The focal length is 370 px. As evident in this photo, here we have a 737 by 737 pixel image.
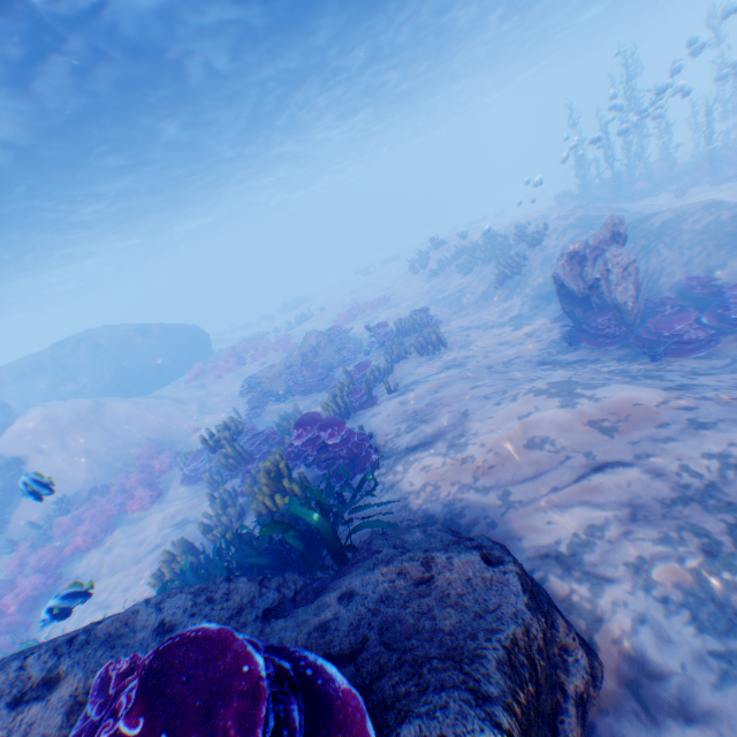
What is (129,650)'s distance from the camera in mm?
3066

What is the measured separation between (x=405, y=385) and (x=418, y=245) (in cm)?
3585

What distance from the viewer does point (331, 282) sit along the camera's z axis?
50.8 m

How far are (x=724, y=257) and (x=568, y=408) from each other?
7.25 m

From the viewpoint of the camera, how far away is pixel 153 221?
32.6 meters

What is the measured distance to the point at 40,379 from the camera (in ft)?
81.9

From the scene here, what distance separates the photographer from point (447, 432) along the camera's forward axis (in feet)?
22.3

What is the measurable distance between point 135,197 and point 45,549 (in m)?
21.8

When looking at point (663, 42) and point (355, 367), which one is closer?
point (355, 367)

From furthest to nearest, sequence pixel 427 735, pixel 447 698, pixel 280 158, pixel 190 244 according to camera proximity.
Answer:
pixel 190 244 → pixel 280 158 → pixel 447 698 → pixel 427 735

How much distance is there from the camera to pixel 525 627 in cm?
252

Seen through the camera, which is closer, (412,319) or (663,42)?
(412,319)

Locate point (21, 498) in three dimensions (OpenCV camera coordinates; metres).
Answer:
(-13.64, 5.09, 14.48)

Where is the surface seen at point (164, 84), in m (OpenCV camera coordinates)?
(-7.67, -10.65, 13.83)

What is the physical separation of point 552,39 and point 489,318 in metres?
35.3

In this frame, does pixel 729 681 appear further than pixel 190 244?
No

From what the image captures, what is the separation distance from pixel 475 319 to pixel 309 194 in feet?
175

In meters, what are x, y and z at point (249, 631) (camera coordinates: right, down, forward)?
(-1.06, 2.33, 3.26)

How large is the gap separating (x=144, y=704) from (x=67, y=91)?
16.9 meters

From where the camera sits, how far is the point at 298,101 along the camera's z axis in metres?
21.2

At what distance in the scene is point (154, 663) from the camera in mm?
1987

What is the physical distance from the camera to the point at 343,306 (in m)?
30.6

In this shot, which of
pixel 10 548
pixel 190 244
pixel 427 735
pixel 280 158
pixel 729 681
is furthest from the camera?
pixel 190 244
